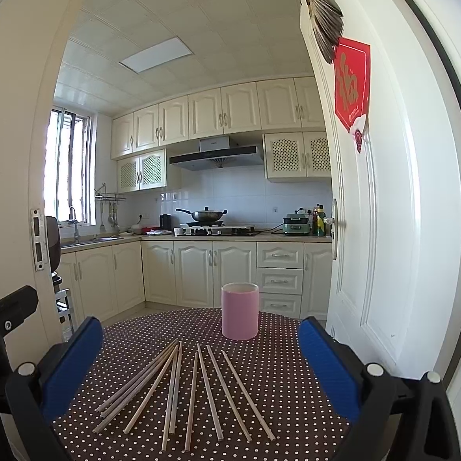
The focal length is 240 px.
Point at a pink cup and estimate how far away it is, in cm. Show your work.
Location: (240, 298)
Edge pixels: (222, 311), (258, 311)
Span in the image = 258 − 222 = 36 px
Actual span ≈ 7.8 cm
Depth = focal length × actual span ÷ span in the image = 240 × 7.8 ÷ 36 = 52.0 cm
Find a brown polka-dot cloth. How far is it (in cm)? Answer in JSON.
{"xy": [140, 337], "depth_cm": 52.1}
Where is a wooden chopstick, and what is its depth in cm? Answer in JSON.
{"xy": [210, 398], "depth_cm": 30.9}
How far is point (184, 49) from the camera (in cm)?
145.4
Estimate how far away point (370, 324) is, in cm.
49.6
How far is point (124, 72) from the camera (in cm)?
170.7
